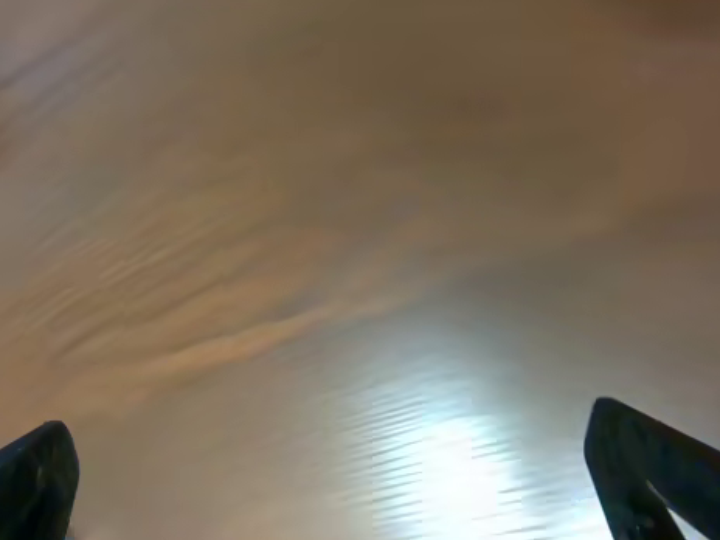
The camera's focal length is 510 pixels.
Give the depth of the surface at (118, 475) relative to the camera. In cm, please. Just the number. 35.1
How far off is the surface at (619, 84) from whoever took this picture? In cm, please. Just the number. 21.9
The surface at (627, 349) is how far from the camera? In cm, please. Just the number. 23.6
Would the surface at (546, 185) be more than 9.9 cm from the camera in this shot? Yes.
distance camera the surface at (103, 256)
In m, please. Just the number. 0.319
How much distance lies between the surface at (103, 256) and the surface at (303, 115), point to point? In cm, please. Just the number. 16.7
